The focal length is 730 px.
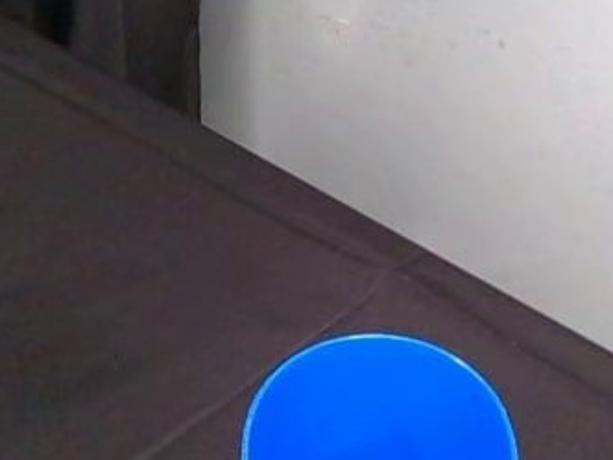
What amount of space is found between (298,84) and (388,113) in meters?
0.14

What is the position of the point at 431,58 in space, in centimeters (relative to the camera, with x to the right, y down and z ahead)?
(12.7, -17.4, 74.5)

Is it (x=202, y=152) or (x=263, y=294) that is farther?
(x=202, y=152)

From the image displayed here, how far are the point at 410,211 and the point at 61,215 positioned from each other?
449mm

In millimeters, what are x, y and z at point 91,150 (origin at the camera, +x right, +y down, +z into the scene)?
(-166, -61, 570)

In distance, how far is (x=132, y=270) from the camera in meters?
0.45

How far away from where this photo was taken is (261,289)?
1.459 feet

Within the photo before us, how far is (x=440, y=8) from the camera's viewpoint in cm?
71.5

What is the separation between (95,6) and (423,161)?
0.42 metres

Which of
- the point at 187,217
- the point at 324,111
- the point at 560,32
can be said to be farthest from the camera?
the point at 324,111

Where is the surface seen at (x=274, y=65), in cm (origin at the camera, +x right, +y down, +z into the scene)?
(-4.0, -20.5, 92.3)

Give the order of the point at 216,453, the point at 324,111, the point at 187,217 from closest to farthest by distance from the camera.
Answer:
the point at 216,453 < the point at 187,217 < the point at 324,111

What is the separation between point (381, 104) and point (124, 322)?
1.583 ft

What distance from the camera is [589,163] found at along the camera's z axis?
25.89 inches

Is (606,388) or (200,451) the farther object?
(606,388)

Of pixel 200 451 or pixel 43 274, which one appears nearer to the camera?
pixel 200 451

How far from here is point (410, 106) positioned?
787mm

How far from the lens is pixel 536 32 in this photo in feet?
2.14

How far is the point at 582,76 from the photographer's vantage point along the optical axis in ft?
2.08

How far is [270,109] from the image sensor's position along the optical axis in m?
0.96

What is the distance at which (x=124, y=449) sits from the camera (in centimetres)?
34.5

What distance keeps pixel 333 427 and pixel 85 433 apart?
209 millimetres

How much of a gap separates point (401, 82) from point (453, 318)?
0.41 m
